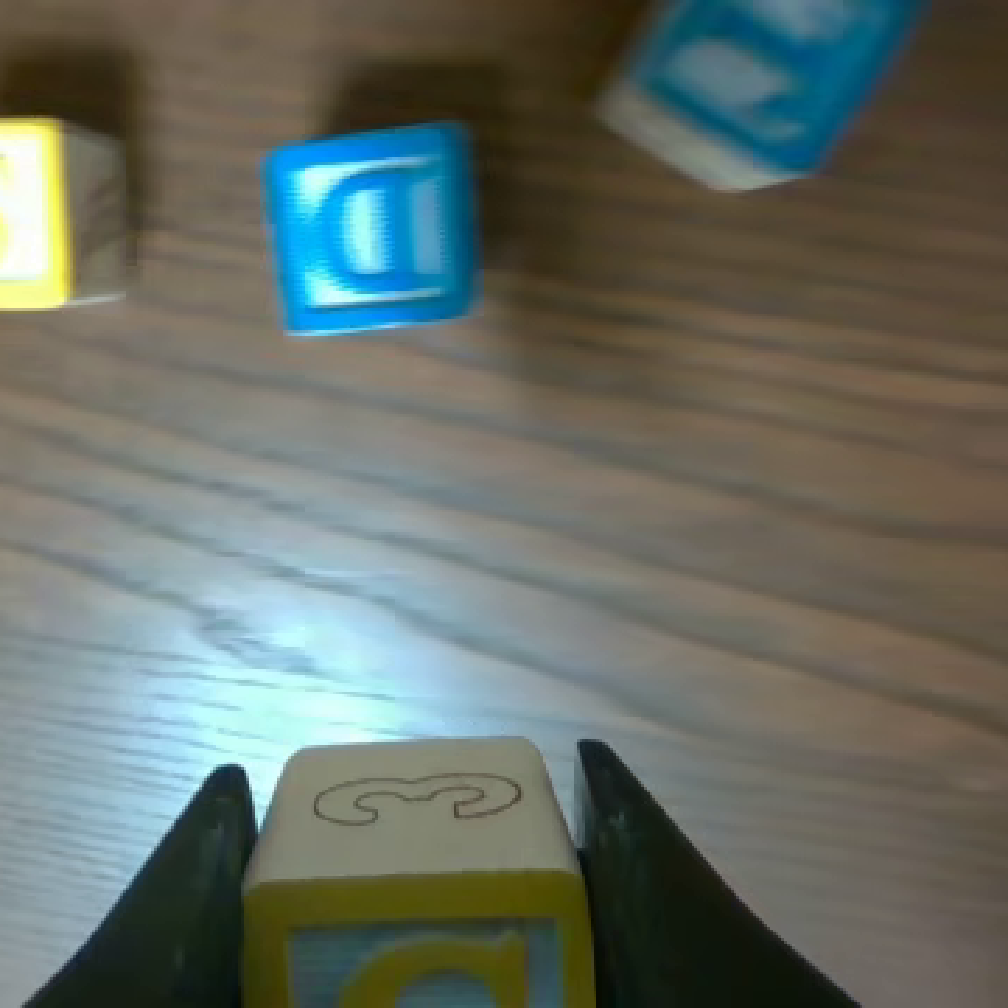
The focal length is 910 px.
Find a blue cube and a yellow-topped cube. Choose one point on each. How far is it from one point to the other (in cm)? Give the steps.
Blue cube: at (368, 191), depth ~ 14.5 cm
Yellow-topped cube: at (7, 186), depth ~ 14.9 cm
Difference across the image ~ 6.0 cm
Depth difference = 14.9 - 14.5 = 0.4 cm
Straight-line distance = sqrt(difference across the image**2 + depth difference**2) = sqrt(6.0**2 + 0.4**2) = 6.0 cm
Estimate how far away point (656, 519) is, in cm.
18.4
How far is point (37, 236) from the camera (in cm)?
15.1
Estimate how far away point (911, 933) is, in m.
0.203
